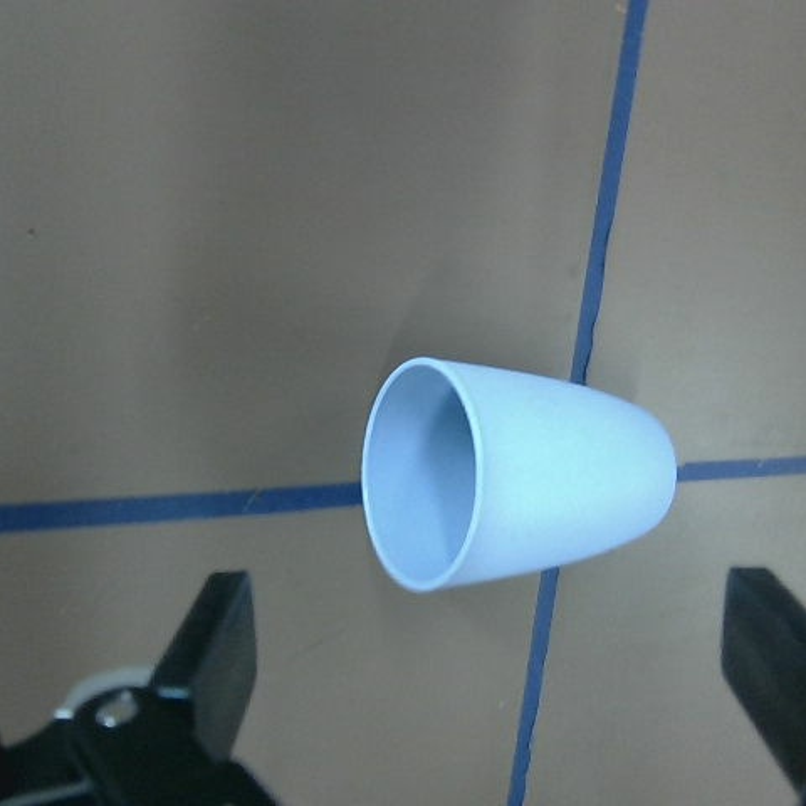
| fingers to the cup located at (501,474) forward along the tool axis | 8.3 cm. |
